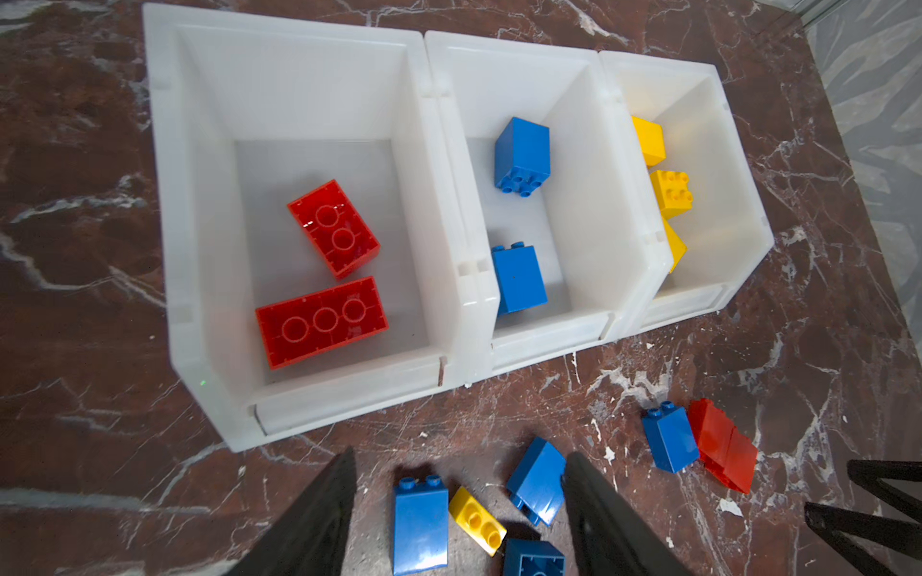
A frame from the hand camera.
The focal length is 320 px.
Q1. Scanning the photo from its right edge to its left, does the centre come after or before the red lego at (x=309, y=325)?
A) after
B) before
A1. B) before

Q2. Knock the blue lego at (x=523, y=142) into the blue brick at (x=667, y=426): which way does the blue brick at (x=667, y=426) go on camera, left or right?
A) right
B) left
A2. A) right

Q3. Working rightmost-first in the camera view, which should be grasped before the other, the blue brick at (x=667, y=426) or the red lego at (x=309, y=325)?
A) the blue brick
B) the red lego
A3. A) the blue brick

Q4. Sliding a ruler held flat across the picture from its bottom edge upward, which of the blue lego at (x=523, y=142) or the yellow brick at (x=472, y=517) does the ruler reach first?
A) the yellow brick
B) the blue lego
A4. A) the yellow brick

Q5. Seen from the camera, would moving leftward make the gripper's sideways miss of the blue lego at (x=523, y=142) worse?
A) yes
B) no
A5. A) yes

